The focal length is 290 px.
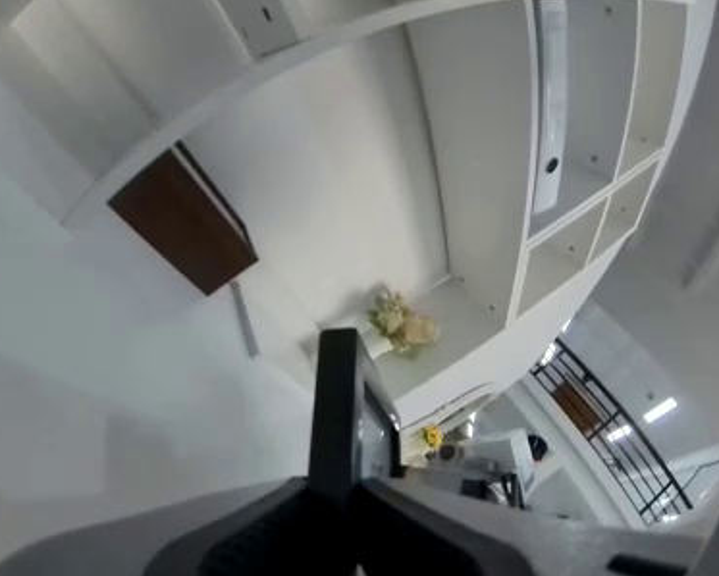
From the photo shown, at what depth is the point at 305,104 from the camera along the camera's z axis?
17.46 inches

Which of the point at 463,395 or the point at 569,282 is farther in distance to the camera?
the point at 463,395

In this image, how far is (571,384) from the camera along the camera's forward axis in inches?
156.39

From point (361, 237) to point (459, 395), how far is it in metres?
1.561

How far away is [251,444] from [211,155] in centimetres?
42.5

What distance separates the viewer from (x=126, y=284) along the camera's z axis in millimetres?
232

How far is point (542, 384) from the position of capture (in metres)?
4.022

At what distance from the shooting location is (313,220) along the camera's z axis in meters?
0.575

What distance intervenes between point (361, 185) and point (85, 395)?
0.554 m

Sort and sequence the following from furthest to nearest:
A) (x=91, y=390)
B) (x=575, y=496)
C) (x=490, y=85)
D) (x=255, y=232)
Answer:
(x=575, y=496) → (x=255, y=232) → (x=490, y=85) → (x=91, y=390)

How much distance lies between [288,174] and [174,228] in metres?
0.237

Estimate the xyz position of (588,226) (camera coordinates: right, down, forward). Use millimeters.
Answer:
(597, -178, 665)

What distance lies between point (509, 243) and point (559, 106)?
0.262 meters

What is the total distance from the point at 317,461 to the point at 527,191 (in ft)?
1.595

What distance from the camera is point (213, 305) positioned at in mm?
405

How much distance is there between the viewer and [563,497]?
3.254 m

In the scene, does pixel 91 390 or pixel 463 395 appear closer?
pixel 91 390

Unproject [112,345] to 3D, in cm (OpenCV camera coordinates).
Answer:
(-18.6, 3.8, 17.5)

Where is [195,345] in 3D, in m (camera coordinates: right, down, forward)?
(-0.185, 0.061, 0.294)

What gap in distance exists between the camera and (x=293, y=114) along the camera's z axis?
0.444 m

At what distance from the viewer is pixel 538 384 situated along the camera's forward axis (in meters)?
3.914

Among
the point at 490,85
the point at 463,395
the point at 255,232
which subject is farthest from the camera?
the point at 463,395

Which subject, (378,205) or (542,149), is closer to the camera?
(542,149)
